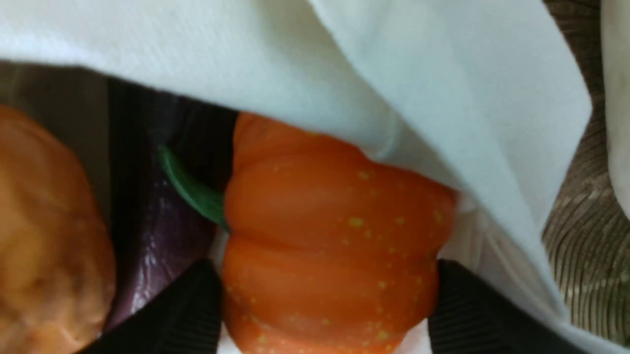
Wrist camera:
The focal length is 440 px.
i need the depth for the pumpkin seen at (339, 221)
(A) 9 cm
(B) 18 cm
(C) 4 cm

A

i need the depth for the spot at pixel (12, 330)
(A) 9 cm
(B) 13 cm

A

i need the depth for the purple vegetable seen at (153, 236)
(A) 24 cm
(B) 3 cm
(C) 7 cm
(D) 13 cm

D

i need the depth for the thin green stem seen at (189, 189)
(A) 4 cm
(B) 12 cm
(C) 7 cm

B

i need the depth for the spot at pixel (360, 257)
(A) 17 cm
(B) 9 cm
(C) 34 cm

B

i need the depth for the spot at pixel (184, 299)
(A) 19 cm
(B) 9 cm

B

Need the farther of the spot at pixel (332, 185) and the spot at pixel (590, 149) from the camera.
(A) the spot at pixel (590, 149)
(B) the spot at pixel (332, 185)

A

What is the Euclidean distance between the purple vegetable seen at (153, 236) and the thin green stem seen at (189, 189), in cm? Round it.

2 cm

